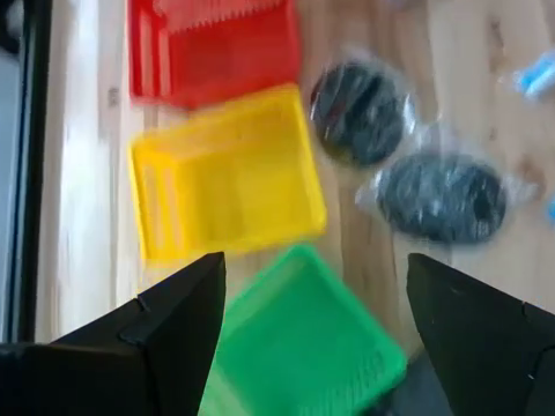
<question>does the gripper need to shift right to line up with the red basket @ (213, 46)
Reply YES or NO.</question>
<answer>NO</answer>
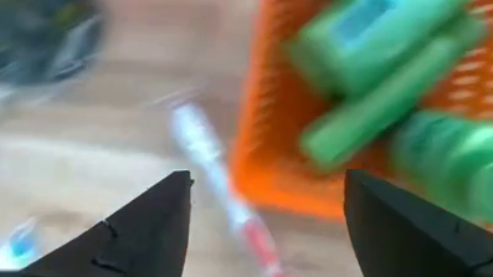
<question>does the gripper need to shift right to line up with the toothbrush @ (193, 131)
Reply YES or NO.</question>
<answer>NO</answer>
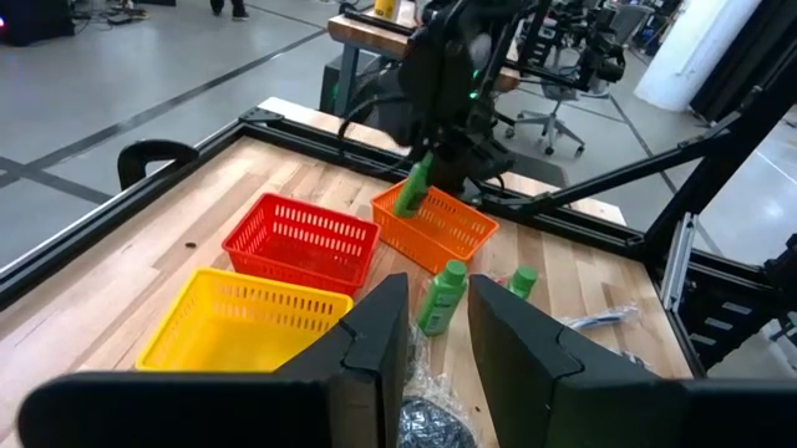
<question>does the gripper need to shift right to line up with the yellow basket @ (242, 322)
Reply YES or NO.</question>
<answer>NO</answer>
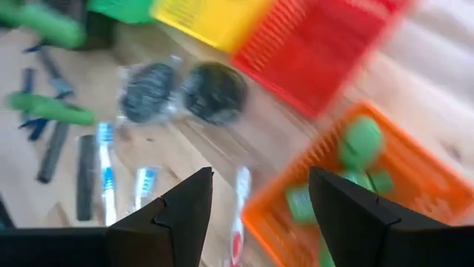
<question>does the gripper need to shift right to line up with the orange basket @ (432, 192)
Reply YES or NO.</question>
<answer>YES</answer>
